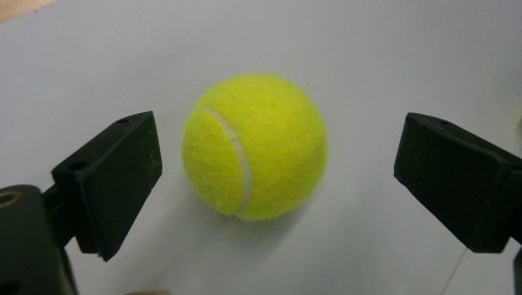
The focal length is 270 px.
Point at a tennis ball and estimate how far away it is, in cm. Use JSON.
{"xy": [254, 149], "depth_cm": 9.4}
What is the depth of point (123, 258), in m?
0.13
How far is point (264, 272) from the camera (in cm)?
13.3
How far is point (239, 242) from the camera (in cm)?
13.7
